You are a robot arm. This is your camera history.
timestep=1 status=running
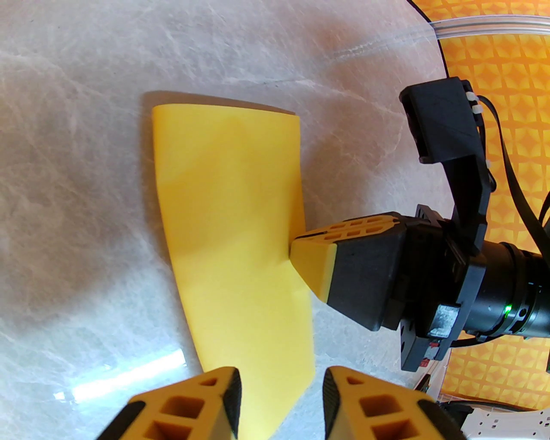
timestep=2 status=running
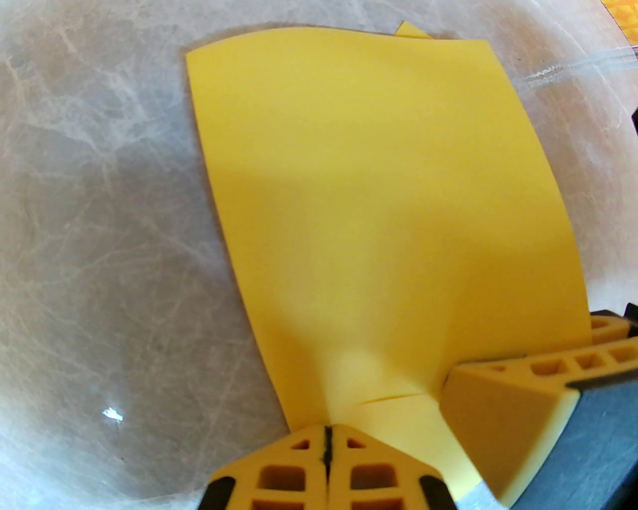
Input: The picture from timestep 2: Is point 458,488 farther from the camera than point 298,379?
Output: Yes
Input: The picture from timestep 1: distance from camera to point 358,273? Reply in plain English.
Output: Point 358,273 sits 143 mm from the camera.
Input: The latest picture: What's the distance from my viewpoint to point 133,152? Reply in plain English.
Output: Point 133,152 lies at roughly 67 mm from the camera.
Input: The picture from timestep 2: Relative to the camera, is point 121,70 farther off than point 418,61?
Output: No
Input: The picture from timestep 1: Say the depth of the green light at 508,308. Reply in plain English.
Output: The distance from the camera to the green light at 508,308 is 115 mm.
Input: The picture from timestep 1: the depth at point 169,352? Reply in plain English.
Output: Point 169,352 appears at a camera distance of 133 mm.
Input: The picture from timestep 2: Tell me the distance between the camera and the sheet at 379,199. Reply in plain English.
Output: The z-distance from the camera to the sheet at 379,199 is 87 mm.
